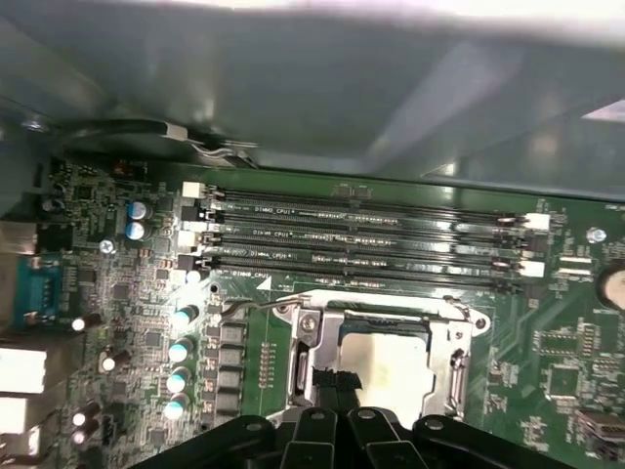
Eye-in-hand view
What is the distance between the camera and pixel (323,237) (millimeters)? Approx. 180 millimeters
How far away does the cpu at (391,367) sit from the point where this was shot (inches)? Approx. 7.0 inches
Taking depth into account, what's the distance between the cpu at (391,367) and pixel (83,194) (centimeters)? Approx. 16.3 centimeters
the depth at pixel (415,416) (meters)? Approx. 0.178 meters
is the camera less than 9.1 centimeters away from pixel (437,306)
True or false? False
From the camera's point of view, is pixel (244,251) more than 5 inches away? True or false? True
